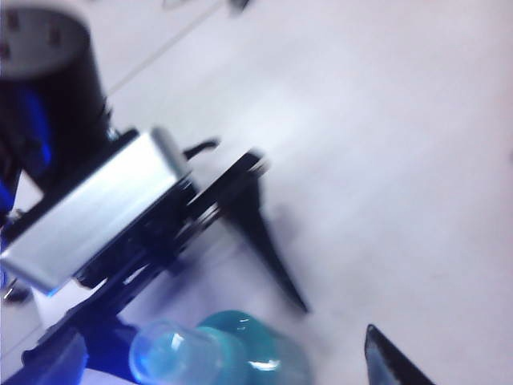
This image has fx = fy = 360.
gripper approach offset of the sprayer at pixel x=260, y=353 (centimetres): 3
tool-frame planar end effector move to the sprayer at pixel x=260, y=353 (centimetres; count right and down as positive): 1, 6
